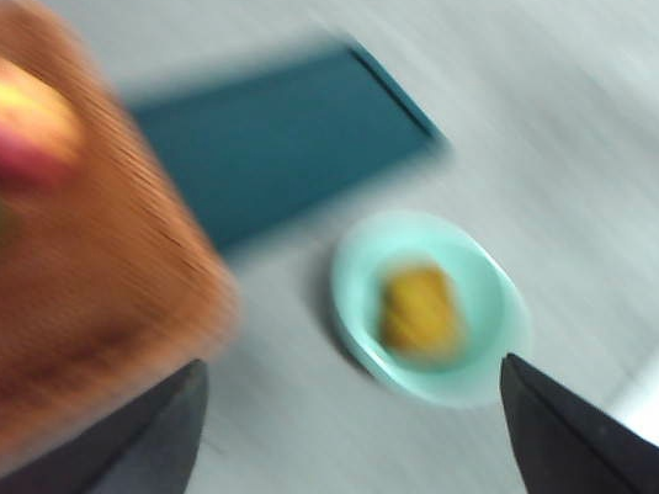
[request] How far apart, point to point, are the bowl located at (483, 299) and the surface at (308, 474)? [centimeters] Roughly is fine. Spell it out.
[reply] Seventeen centimetres.
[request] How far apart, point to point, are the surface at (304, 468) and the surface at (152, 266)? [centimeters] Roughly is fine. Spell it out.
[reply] Fifteen centimetres.
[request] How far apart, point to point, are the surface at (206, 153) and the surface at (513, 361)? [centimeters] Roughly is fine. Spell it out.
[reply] Thirty-six centimetres.
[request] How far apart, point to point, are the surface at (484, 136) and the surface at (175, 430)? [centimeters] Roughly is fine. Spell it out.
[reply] Forty-eight centimetres.
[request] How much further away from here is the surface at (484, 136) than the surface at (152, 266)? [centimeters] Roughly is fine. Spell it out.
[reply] Eighteen centimetres.
